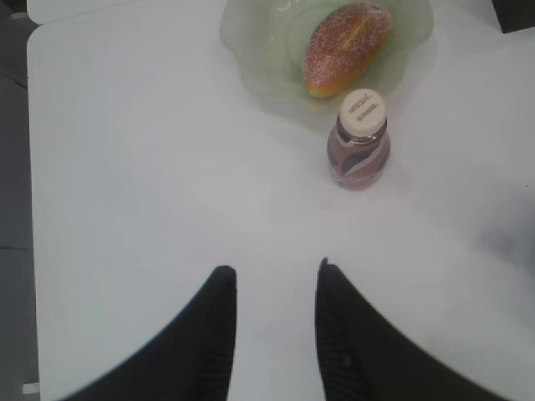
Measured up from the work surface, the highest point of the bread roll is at 6cm.
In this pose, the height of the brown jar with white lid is 17cm.
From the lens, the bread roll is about 41cm away.
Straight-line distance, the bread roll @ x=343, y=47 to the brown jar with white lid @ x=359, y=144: 14cm.
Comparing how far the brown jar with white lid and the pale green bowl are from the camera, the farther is the pale green bowl.
